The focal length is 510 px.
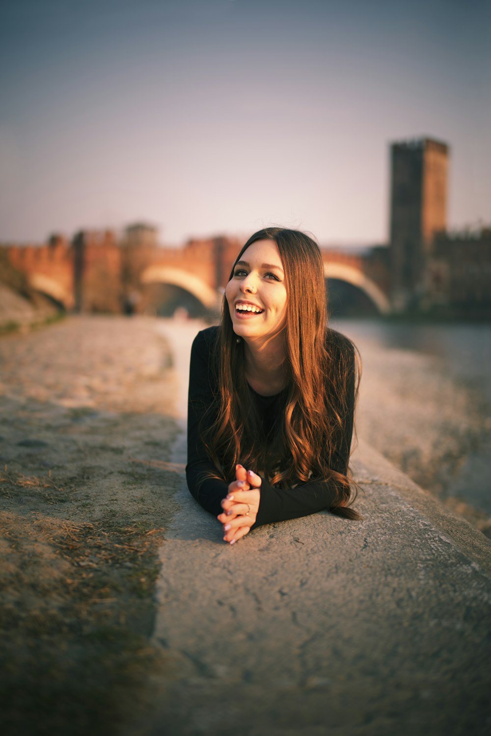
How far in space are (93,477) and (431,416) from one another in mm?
4710

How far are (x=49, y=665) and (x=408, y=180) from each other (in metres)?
38.0

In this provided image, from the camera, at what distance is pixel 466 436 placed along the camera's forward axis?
207 inches

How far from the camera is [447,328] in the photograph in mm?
25047

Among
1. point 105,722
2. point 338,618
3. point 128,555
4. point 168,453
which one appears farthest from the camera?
point 168,453

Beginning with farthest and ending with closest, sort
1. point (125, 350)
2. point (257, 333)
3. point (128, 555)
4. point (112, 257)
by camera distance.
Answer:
point (112, 257), point (125, 350), point (257, 333), point (128, 555)

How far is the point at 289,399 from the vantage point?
1856mm

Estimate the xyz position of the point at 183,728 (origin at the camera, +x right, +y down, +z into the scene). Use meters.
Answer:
(-0.10, 0.58, 0.82)

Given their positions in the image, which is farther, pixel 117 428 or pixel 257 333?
pixel 117 428

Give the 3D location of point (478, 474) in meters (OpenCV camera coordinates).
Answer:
(1.92, 0.88, 4.21)

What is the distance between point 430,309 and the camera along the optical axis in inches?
1357

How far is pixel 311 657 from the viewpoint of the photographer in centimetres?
100

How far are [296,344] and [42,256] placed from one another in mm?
26714

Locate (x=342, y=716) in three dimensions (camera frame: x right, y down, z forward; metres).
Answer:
(0.16, 0.58, 0.86)

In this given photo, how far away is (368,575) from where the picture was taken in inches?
51.7

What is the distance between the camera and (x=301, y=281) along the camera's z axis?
183 cm

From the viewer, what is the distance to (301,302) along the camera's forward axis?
183cm

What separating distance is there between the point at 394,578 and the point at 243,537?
0.45 m

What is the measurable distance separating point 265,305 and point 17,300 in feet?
31.0

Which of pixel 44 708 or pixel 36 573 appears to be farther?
pixel 36 573

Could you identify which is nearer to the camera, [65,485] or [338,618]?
[338,618]

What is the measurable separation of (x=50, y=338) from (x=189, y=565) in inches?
289

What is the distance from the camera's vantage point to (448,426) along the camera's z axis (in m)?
5.57
